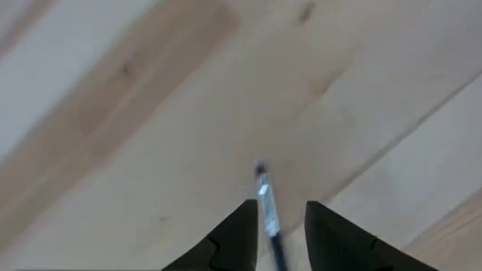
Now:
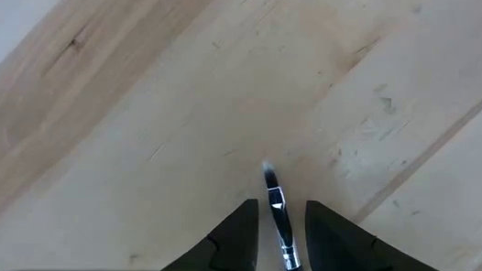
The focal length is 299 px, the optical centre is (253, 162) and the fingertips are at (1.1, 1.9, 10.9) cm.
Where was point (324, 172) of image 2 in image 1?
[302, 165]
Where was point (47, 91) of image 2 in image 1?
[104, 103]
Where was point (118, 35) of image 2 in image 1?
[154, 66]
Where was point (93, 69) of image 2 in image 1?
[136, 88]
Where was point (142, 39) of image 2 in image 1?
[171, 70]
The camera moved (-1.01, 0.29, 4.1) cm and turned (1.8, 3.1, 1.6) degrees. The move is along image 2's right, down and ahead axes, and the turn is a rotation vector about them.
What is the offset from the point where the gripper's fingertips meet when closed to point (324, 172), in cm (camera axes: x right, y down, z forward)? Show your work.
In image 1: (302, 165)
Lens distortion: small
With the camera's turn undone = (302, 165) rotated by (-1.8, -3.1, -1.6) degrees = (286, 173)
Parallax in x = 286 − 324 = -38 px
Pixels from centre = 286 − 253 = 33 px
Depth = (focal length × move right − pixels from centre × move ahead) ÷ parallax = (299 × (-1.01) − 33 × 4.1) ÷ (-38) = (-301.99 − 135.3) ÷ (-38) = -437.29 ÷ (-38) = 11.5 cm
Right of the camera = (x − centre x) × depth ÷ focal length = (324 − 253) × 11.5 ÷ 299 = 2.7 cm
Down from the camera = (y − centre y) × depth ÷ focal length = (172 − 162) × 11.5 ÷ 299 = 0.4 cm
Offset = (right, down, depth) − fingertips = (2.7, 0.4, 11.5) − (1.1, 1.9, 10.9) = (1.6, -1.5, 0.6) cm
Between the fingers? maybe
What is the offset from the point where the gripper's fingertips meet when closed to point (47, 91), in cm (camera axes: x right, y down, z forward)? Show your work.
In image 1: (104, 103)
Lens distortion: small
With the camera's turn undone = (104, 103) rotated by (-1.8, -3.1, -1.6) degrees = (83, 116)
Parallax in x = 83 − 47 = 36 px
Pixels from centre = 83 − 253 = -170 px
Depth = (focal length × move right − pixels from centre × move ahead) ÷ parallax = (299 × (-1.01) − (-170) × 4.1) ÷ 36 = (-301.99 − (-697)) ÷ 36 = 395.01 ÷ 36 = 11.0 cm
Right of the camera = (x − centre x) × depth ÷ focal length = (47 − 253) × 11.0 ÷ 299 = -7.6 cm
Down from the camera = (y − centre y) × depth ÷ focal length = (91 − 162) × 11.0 ÷ 299 = -2.6 cm
Offset = (right, down, depth) − fingertips = (-7.6, -2.6, 11.0) − (1.1, 1.9, 10.9) = (-8.7, -4.5, 0.1) cm
Between the fingers? no
